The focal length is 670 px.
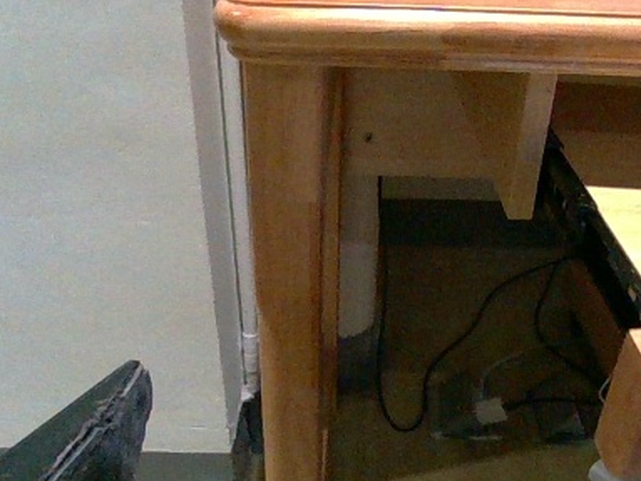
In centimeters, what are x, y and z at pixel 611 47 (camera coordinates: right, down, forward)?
(12.5, -8.3, 28.0)

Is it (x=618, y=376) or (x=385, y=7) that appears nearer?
(x=618, y=376)

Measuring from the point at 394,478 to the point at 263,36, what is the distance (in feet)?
2.746

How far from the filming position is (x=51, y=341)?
0.793 metres

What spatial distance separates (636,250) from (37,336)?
70.5cm

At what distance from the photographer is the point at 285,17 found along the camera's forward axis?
0.287 metres

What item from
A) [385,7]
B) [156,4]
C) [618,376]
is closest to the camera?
[618,376]

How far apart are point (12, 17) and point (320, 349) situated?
0.424 meters

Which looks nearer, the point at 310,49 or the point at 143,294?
the point at 310,49

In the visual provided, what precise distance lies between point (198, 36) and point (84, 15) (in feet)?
0.327

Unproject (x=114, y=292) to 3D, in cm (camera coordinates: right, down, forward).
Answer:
(-22.8, 5.8, 75.5)

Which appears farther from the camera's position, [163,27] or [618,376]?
[163,27]

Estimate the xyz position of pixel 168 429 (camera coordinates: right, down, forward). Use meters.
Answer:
(-0.195, 0.243, 0.864)

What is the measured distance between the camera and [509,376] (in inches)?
46.40

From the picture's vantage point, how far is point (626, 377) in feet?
0.630

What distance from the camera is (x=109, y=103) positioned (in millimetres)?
644

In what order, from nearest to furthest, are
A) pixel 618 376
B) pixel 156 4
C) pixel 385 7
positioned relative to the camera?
pixel 618 376
pixel 385 7
pixel 156 4

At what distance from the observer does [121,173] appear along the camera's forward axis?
26.77 inches

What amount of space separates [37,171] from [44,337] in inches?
8.53

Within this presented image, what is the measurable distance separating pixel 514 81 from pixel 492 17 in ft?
0.170

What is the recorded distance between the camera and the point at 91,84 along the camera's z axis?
635 millimetres

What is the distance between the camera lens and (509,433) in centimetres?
106.0

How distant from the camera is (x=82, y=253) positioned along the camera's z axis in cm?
73.0
